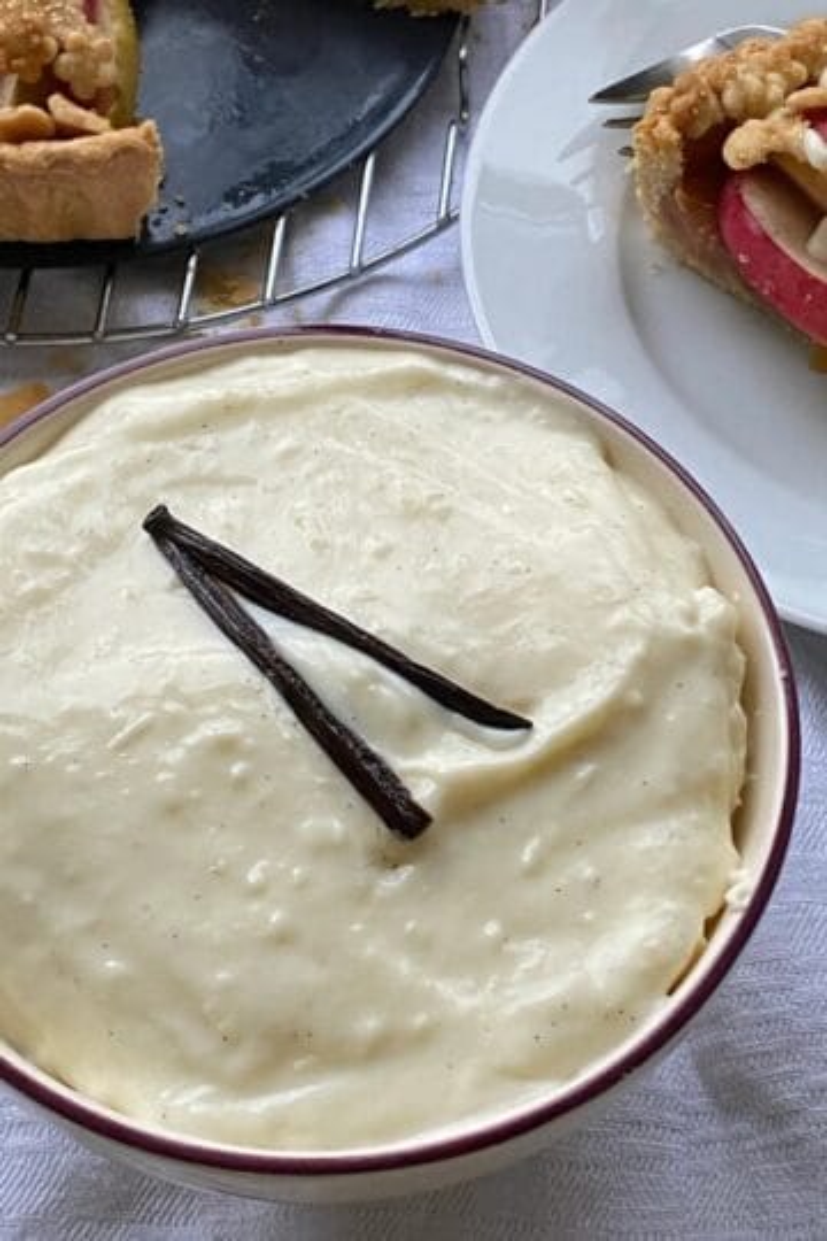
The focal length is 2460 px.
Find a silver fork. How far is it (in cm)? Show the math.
Position in the image: (671, 70)
Edge pixels: (589, 102), (777, 26)
Size in pixels = √((777 - 589)² + (102 - 26)²) = 203 px
True size ≈ 5.6 cm
Distance = focal length · true size / size in pixels = 2460 · 5.6 / 203 = 67.9 cm
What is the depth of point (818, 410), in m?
0.628
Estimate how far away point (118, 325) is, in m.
0.642
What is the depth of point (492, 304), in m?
0.628
